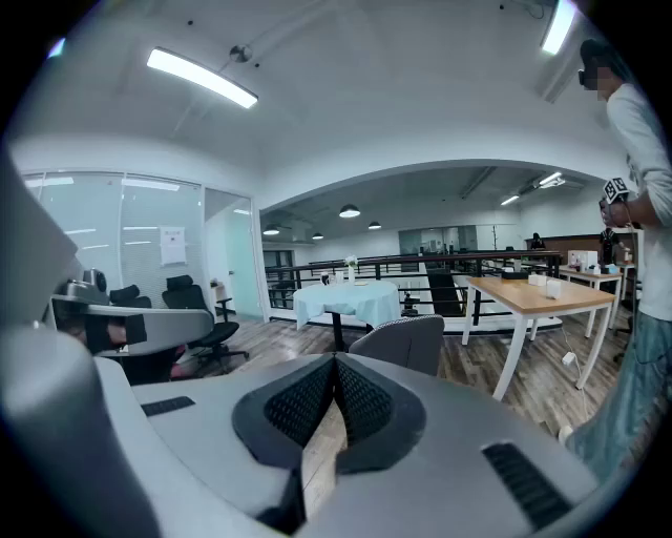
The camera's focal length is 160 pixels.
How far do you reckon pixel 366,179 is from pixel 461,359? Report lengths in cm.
248.8 cm
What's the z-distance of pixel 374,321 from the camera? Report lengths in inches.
43.6 in
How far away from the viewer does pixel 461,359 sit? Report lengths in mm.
1206 mm
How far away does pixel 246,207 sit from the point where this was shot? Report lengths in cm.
261.4 cm
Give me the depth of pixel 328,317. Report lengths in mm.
2620 mm
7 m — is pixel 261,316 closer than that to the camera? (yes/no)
yes
